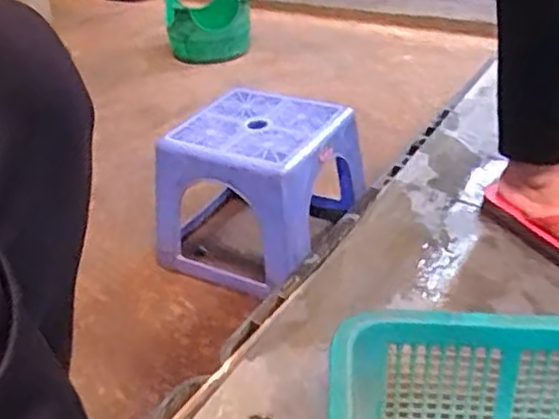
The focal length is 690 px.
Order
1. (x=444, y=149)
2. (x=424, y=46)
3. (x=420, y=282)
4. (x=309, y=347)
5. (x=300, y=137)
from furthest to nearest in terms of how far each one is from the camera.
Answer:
(x=424, y=46) > (x=444, y=149) > (x=300, y=137) > (x=420, y=282) > (x=309, y=347)

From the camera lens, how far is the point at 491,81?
1.224m

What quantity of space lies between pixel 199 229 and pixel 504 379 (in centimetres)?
69.2

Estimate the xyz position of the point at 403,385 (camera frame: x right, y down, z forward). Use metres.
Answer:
(0.102, 0.144, 0.578)

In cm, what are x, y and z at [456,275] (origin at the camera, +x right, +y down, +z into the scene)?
(20.3, 7.5, 80.4)

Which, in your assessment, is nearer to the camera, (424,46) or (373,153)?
(373,153)

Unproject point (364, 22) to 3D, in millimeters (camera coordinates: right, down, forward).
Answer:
(249, -550, 2028)

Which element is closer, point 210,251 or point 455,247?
point 455,247

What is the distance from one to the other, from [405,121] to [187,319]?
753mm

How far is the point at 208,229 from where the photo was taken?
1178 mm

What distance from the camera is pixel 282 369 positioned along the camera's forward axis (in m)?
0.679

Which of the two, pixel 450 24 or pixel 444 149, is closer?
pixel 444 149

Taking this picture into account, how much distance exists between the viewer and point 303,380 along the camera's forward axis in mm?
665

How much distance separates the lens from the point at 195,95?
1844 millimetres

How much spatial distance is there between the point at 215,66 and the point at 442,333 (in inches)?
55.00

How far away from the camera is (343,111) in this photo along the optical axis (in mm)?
1012

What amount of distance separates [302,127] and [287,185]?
128 mm

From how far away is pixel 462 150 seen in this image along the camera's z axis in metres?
1.048

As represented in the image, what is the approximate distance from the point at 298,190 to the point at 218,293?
0.211 metres

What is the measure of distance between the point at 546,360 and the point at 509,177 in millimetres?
359

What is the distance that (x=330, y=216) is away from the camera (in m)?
1.153

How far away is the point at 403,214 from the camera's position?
0.901 metres

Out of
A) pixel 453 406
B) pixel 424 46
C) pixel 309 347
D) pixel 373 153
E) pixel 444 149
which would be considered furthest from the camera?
pixel 424 46
